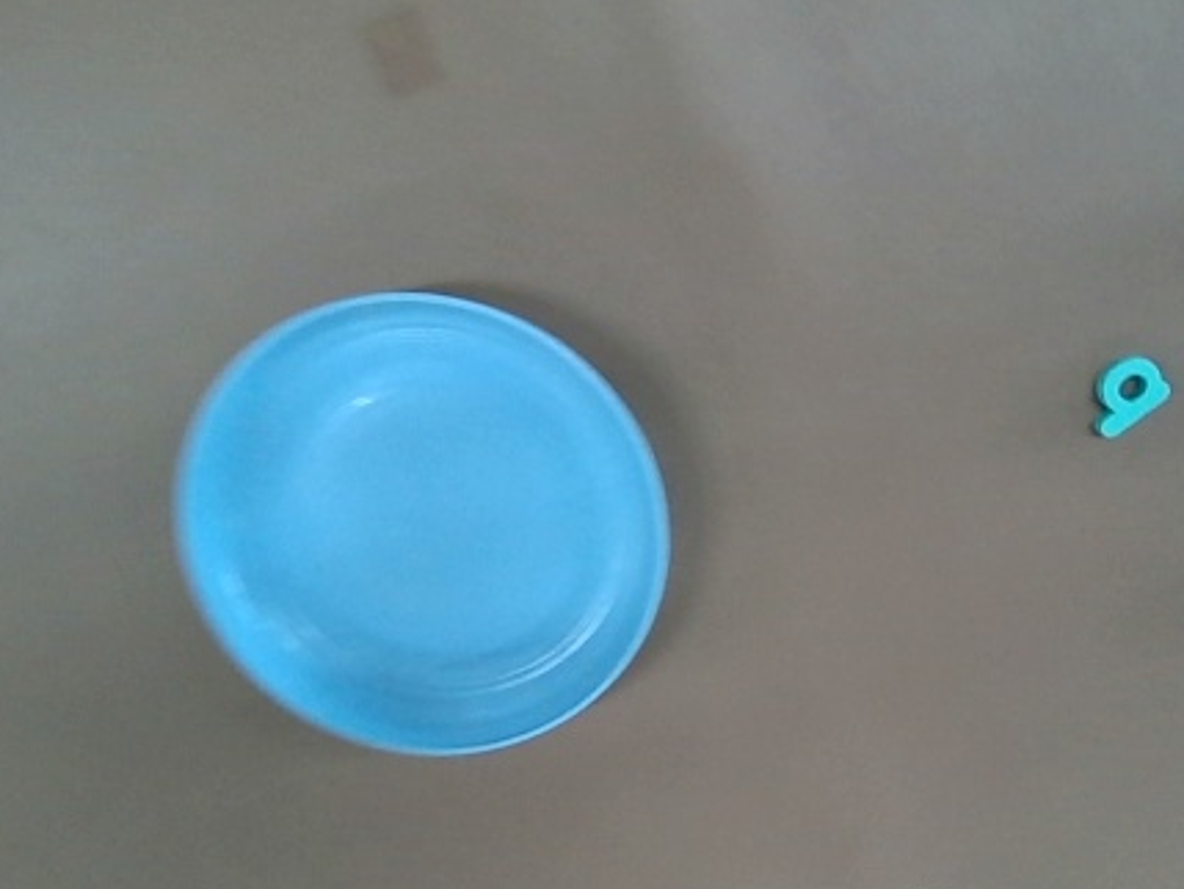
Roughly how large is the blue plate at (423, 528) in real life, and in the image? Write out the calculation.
Real size ≈ 19.9 cm
Opposite edges: (178, 523), (666, 523)
Size in the image = 666 − 178 = 488 px
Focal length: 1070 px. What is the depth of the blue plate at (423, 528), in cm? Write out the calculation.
Distance from the camera = focal length × real size ÷ size in the image = 1070 × 19.9 ÷ 488 = 43.6 cm
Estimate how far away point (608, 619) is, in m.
0.458
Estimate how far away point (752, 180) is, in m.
0.415
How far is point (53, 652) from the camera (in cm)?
48.0
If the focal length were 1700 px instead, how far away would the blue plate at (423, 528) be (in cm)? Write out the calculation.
Distance from the camera = focal length × real size ÷ size in the image = 1700 × 19.9 ÷ 488 = 69.3 cm
